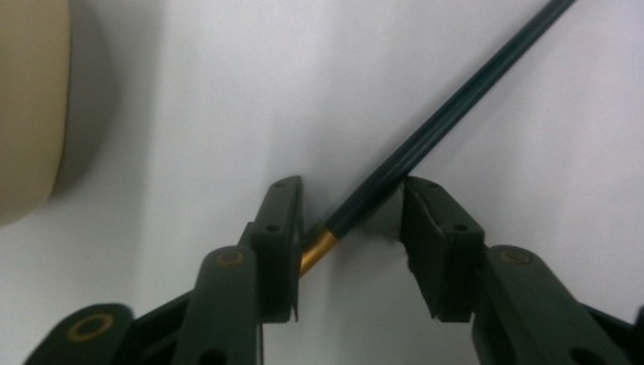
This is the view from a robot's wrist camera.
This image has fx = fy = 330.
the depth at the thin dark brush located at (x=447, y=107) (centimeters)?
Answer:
Close to 10.2 cm.
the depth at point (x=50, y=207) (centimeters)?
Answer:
Close to 10.8 cm.
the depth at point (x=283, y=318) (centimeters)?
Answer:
Close to 7.2 cm.
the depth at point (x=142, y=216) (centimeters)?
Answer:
Close to 10.8 cm.
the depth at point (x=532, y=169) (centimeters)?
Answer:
Close to 10.7 cm.
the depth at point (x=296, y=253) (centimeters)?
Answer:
Close to 7.9 cm.
